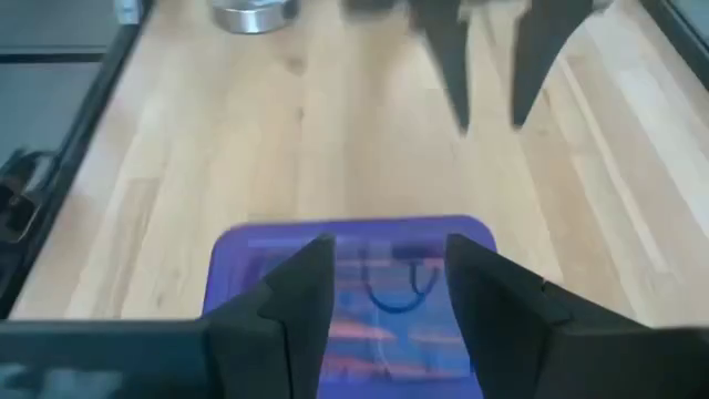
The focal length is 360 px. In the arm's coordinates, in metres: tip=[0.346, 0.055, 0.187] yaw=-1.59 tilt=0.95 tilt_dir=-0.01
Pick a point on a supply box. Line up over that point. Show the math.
Supply box: pixel (353, 290)
Going straight down, the gripper lands at: (374, 369)
Offset right in the picture ≈ -0.015 m
Offset up in the picture ≈ 0.060 m
Picture right, in the arm's axes = (cos(yaw), sin(yaw)) = (cos(-1.59), sin(-1.59)) = (-0.019, -1.000)
Picture up, in the arm's axes = (-sin(yaw), cos(yaw)) = (1.000, -0.019)
Move = offset right × picture right + offset up × picture up = -0.015 × (-0.019, -1.000) + 0.060 × (1.000, -0.019) = (0.060, 0.014) m
Goal = tip + move = (0.346, 0.055) + (0.060, 0.014) = (0.406, 0.069) m
Length of the move = √(0.060² + 0.014²) = 0.062 m
Lined up before the move (within 0.02 m)? 0.062 ≥ 0.02, so no
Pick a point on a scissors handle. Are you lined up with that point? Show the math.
Scissors handle: pixel (401, 290)
Going straight down, the gripper lands at: (374, 369)
Offset right in the picture ≈ 0.024 m
Offset up in the picture ≈ 0.060 m
Picture right, in the arm's axes = (cos(yaw), sin(yaw)) = (cos(-1.59), sin(-1.59)) = (-0.019, -1.000)
Picture up, in the arm's axes = (-sin(yaw), cos(yaw)) = (1.000, -0.019)
Move = offset right × picture right + offset up × picture up = 0.024 × (-0.019, -1.000) + 0.060 × (1.000, -0.019) = (0.060, -0.025) m
Goal = tip + move = (0.346, 0.055) + (0.060, -0.025) = (0.406, 0.030) m
Length of the move = √(0.060² + (-0.025)²) = 0.065 m
Lined up (within 0.02 m)? 0.065 ≥ 0.02, so no
